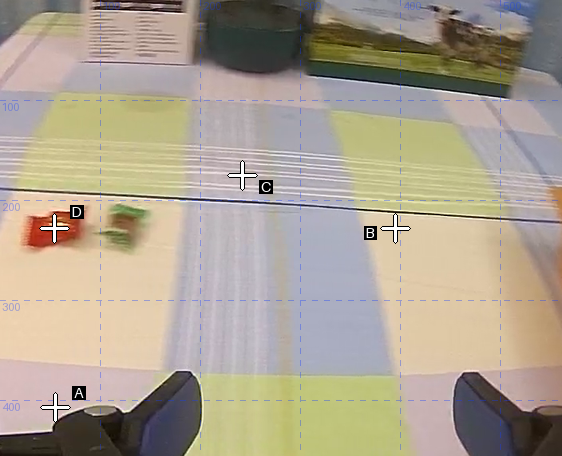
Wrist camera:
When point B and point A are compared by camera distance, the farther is point B.
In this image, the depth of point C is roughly 53.2 centimeters.
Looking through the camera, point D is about 42.7 centimeters away.
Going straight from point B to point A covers 30.7 centimeters.
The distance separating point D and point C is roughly 17.8 centimeters.
